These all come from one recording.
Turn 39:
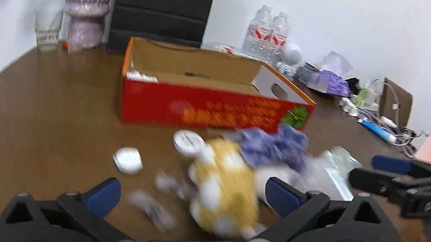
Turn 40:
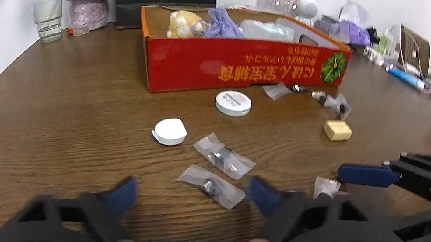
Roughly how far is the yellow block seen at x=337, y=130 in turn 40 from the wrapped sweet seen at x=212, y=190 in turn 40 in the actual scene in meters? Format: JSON {"answer_m": 0.167}
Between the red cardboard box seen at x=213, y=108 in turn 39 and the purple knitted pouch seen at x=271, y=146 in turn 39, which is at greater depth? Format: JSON {"answer": "red cardboard box"}
